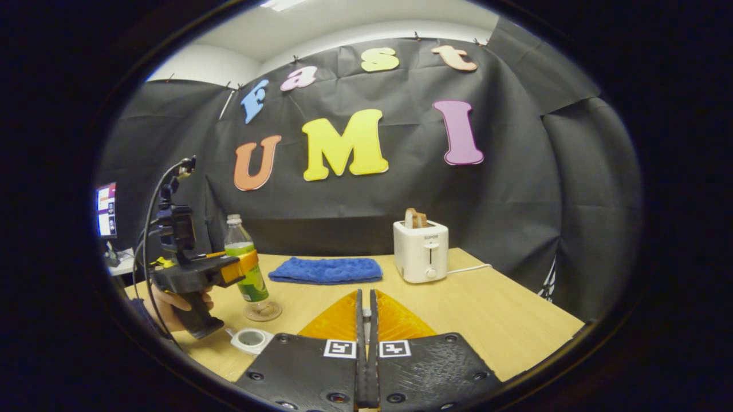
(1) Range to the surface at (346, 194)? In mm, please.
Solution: 662
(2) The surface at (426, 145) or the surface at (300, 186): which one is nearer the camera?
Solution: surface at (426, 145)
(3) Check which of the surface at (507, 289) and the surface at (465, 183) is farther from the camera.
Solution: surface at (465, 183)
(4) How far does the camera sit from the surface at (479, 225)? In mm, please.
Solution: 567
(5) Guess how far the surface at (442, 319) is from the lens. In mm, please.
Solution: 256
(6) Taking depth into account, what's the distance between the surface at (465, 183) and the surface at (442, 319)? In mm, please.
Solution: 487
